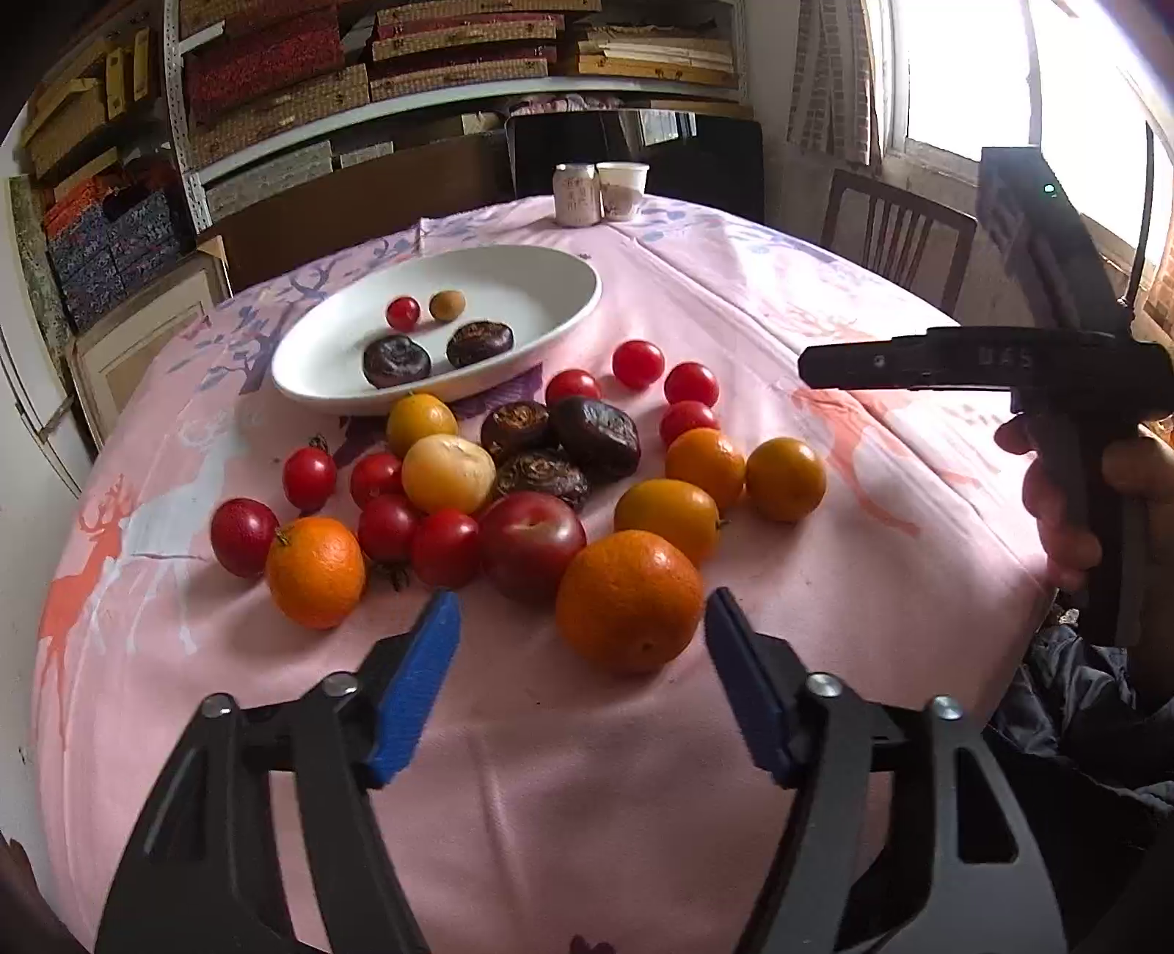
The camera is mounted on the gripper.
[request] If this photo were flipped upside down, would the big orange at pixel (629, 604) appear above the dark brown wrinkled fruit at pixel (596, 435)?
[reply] yes
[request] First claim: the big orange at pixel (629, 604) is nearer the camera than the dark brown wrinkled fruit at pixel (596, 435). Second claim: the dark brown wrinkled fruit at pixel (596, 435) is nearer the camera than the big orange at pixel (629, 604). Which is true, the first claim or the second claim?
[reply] the first claim
